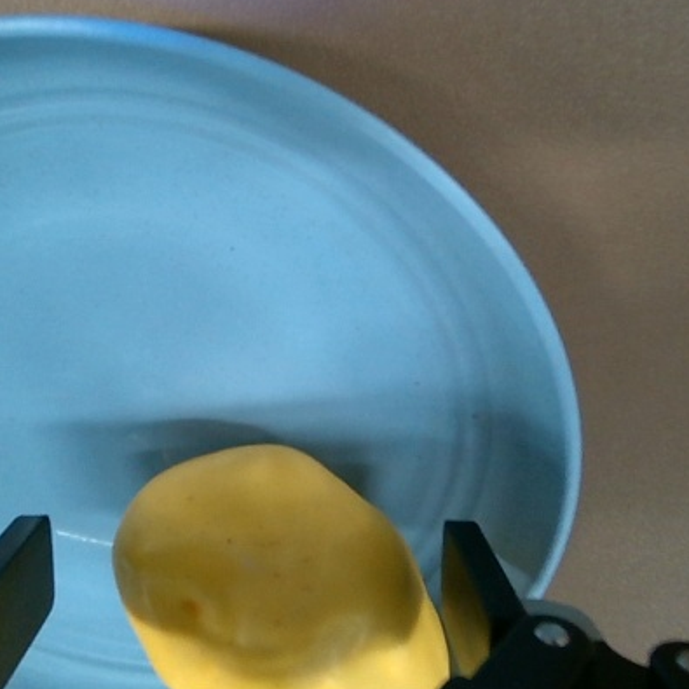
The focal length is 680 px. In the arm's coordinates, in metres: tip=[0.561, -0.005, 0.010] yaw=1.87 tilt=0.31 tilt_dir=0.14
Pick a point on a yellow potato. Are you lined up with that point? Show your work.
Yellow potato: at (271, 592)
Going straight down, the gripper lands at: (253, 536)
Gap right in the picture ≈ 0.007 m
Gap up in the picture ≈ 0.012 m (as if seen from straight overhead; perspective puts the point's pixel below the landing spot)
Picture right, in the arm's axes = (cos(yaw), sin(yaw)) = (cos(1.87), sin(1.87)) = (-0.295, 0.956)
Picture up, in the arm's axes = (-sin(yaw), cos(yaw)) = (-0.956, -0.295)
Move = gap right × picture right + gap up × picture up = 0.007 × (-0.295, 0.956) + 0.012 × (-0.956, -0.295) = (-0.014, 0.003) m
New position = tip + move = (0.561, -0.005) + (-0.014, 0.003) = (0.547, -0.002) m
Distance to move = √((-0.014)² + 0.003²) = 0.014 m
Lined up (within 0.02 m)? 0.014 < 0.02, so yes
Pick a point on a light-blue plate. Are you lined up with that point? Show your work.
Light-blue plate: at (58, 257)
Going straight down, the gripper lands at: (253, 536)
Gap right in the picture ≈ -0.042 m
Gap up in the picture ≈ 0.067 m
Picture right, in the arm's axes = (cos(yaw), sin(yaw)) = (cos(1.87), sin(1.87)) = (-0.295, 0.956)
Picture up, in the arm's axes = (-sin(yaw), cos(yaw)) = (-0.956, -0.295)
Move = gap right × picture right + gap up × picture up = -0.042 × (-0.295, 0.956) + 0.067 × (-0.956, -0.295) = (-0.052, -0.060) m
New position = tip + move = (0.561, -0.005) + (-0.052, -0.060) = (0.509, -0.065) m
Distance to move = √((-0.052)² + (-0.060)²) = 0.079 m
Lined up (within 0.02 m)? 0.079 ≥ 0.02, so no
